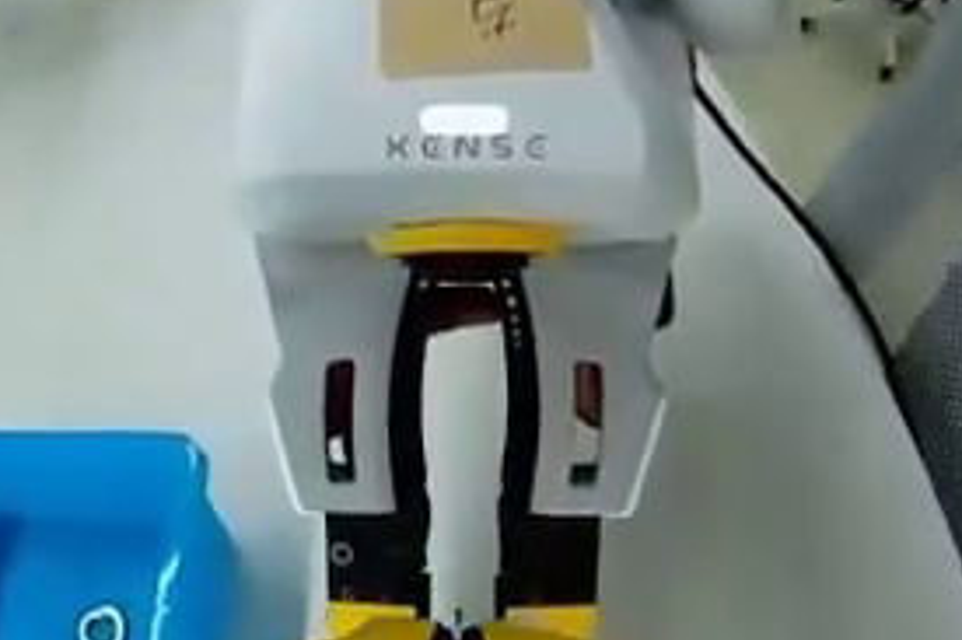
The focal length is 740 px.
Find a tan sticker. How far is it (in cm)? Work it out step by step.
Position in the image: (456, 22)
Edge pixels: (380, 24), (586, 13)
Size in the image = sqrt((586 - 380)**2 + (24 - 13)**2) = 206 px
True size ~ 2.5 cm
Depth = focal length * true size / size in the image = 740 * 2.5 / 206 = 9.0 cm
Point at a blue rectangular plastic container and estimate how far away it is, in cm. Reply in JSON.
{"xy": [43, 599], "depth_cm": 21.7}
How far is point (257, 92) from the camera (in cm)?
8.8
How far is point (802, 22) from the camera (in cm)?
207.8
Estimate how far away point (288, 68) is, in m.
0.086
